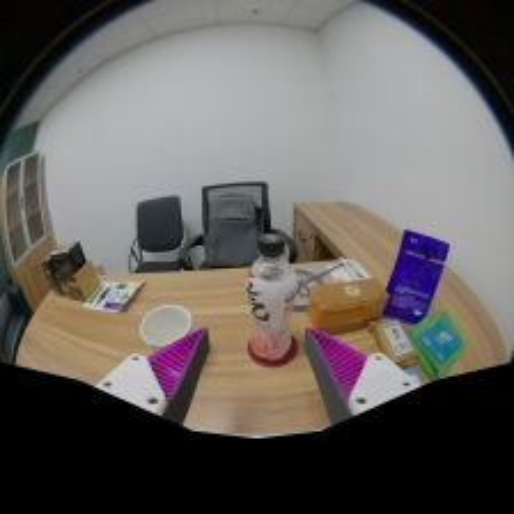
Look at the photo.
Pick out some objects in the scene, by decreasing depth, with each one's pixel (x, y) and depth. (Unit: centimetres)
black office chair: [159, 228]; 131.4 cm
gray backpack: [230, 237]; 110.4 cm
black office chair: [237, 198]; 107.9 cm
wooden cabinet: [310, 246]; 99.8 cm
green and white packet: [113, 297]; 45.7 cm
red round coaster: [292, 352]; 31.8 cm
brown box: [349, 306]; 31.5 cm
white bowl: [164, 324]; 31.2 cm
blue package: [421, 262]; 30.1 cm
small brown packet: [391, 338]; 27.5 cm
pink plastic bottle: [271, 285]; 23.1 cm

